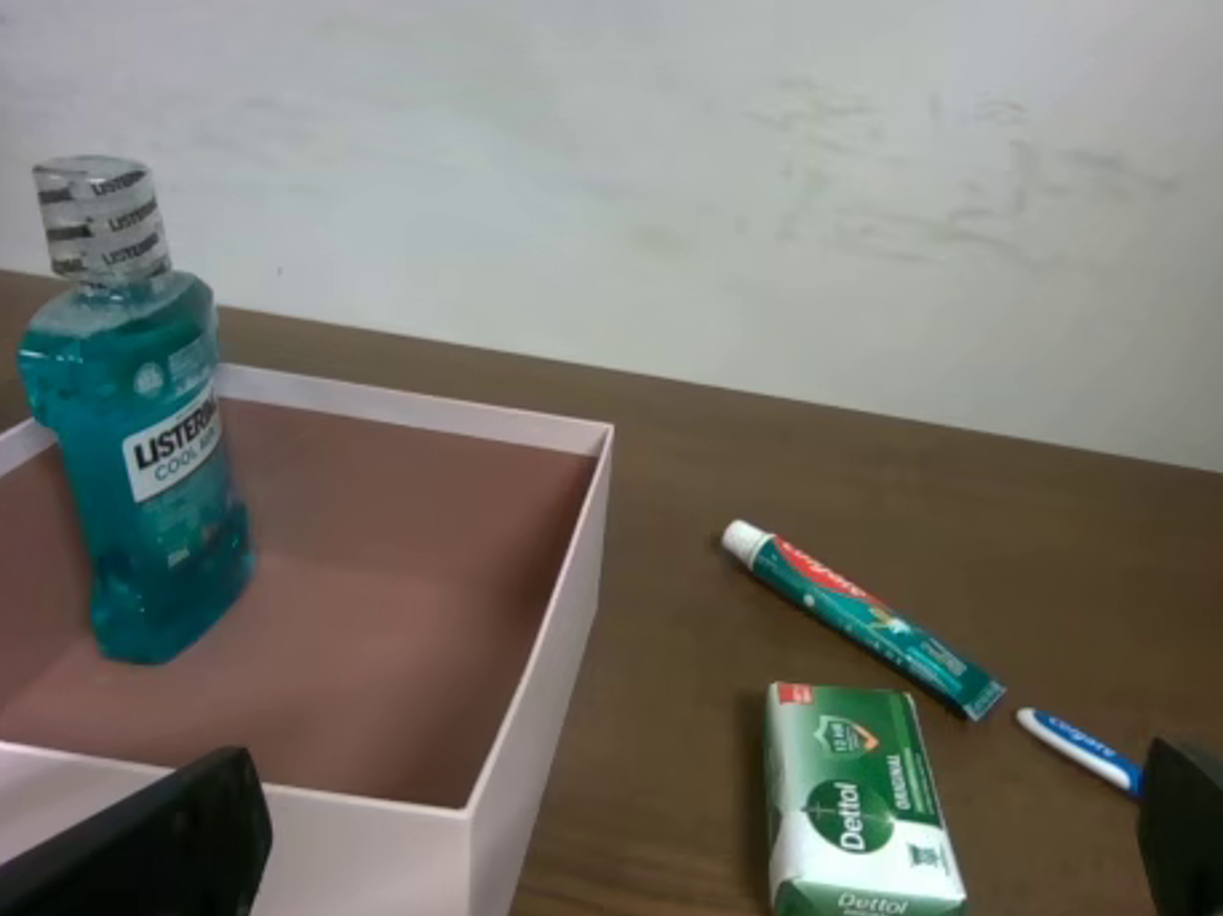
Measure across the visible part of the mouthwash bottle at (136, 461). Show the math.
Actual span: about 17.7 cm
Edges: (89, 160), (168, 661)
Span in the image = sqrt((168 - 89)^2 + (661 - 160)^2) = 507 px
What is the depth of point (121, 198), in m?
0.261
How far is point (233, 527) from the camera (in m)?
0.344
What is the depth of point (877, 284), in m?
0.583
